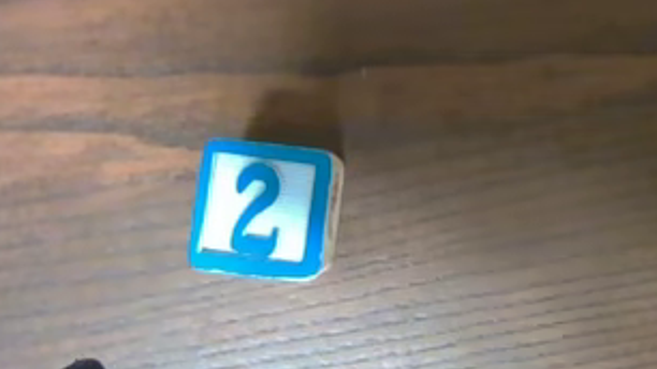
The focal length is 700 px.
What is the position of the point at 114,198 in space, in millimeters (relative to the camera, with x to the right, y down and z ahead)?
(-55, 3, 199)

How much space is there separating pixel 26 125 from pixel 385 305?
0.108m

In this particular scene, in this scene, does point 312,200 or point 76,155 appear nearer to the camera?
point 312,200

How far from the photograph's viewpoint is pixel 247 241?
16.4cm

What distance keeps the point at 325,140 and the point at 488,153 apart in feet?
0.148

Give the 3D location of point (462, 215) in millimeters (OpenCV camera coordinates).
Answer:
(37, 9, 190)

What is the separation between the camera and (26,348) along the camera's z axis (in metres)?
0.200

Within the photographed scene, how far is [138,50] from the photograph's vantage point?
20.1 cm

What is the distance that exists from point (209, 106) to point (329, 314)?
2.57 inches

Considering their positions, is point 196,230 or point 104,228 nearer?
point 196,230

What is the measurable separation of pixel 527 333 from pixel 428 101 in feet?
0.228

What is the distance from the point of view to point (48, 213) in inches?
7.91

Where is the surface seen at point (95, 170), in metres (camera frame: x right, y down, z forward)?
(-0.061, -0.004, 0.200)

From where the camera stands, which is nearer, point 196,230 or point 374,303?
point 196,230

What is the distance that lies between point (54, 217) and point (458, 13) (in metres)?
0.122

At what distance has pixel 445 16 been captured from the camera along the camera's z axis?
192 millimetres

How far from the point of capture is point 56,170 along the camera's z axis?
201 millimetres

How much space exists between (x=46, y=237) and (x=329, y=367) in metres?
0.083

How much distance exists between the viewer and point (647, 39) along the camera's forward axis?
7.33 inches

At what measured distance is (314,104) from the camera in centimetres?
19.5

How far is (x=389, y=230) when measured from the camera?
19.1 centimetres
